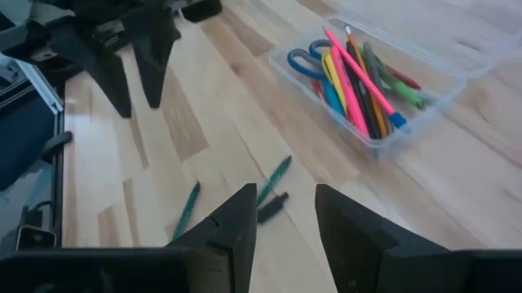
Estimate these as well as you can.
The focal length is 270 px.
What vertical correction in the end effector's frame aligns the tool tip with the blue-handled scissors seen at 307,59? up 4.3 cm
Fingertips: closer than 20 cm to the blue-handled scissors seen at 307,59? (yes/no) no
